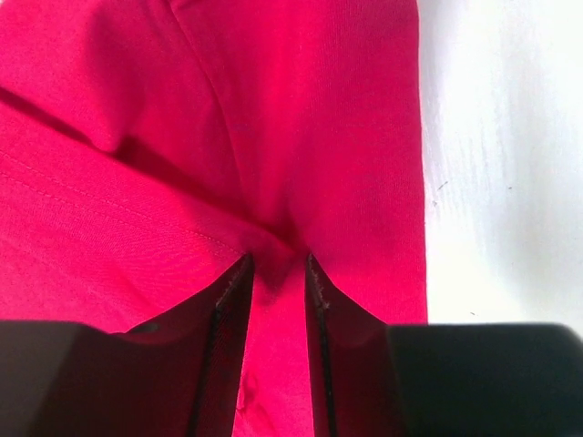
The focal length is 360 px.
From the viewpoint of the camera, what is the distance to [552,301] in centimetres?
15.3

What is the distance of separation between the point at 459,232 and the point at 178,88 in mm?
119

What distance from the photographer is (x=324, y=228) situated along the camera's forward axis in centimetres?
14.1

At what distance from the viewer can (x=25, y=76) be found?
0.394 ft

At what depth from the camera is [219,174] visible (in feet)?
0.45

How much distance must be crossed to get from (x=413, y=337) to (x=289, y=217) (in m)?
0.11

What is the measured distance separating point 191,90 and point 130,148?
0.03 meters

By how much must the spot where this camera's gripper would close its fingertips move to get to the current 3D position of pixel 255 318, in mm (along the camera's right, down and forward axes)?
(-10, 27, 11)

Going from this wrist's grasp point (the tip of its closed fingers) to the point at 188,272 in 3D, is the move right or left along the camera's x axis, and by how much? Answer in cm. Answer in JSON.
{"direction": "left", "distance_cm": 3.7}

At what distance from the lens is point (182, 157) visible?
133 mm

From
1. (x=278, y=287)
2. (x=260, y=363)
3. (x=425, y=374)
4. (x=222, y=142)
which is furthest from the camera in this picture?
(x=260, y=363)

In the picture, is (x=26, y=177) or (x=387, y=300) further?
(x=387, y=300)

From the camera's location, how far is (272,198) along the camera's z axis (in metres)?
0.14

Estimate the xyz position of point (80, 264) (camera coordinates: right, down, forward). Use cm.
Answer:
(-9.0, 1.8, 15.2)

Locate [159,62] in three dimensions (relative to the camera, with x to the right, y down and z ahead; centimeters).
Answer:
(-4.4, -5.3, 11.9)

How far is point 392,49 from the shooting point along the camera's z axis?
4.42 inches

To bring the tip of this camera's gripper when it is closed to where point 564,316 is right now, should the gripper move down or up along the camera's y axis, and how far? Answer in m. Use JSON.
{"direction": "down", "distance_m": 0.025}

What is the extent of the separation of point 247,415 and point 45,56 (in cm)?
18.4

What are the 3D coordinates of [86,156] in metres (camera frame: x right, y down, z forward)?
(-0.075, -0.024, 0.130)

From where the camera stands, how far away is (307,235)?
144 millimetres

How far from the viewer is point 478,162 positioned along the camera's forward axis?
12.9cm

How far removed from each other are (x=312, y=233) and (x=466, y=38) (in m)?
0.08

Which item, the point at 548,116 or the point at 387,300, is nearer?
the point at 548,116

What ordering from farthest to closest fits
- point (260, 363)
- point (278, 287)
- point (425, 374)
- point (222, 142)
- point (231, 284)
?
1. point (260, 363)
2. point (278, 287)
3. point (222, 142)
4. point (231, 284)
5. point (425, 374)

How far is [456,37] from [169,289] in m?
0.14

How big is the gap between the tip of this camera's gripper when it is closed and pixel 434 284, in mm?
69

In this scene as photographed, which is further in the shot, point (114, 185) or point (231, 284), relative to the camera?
point (114, 185)
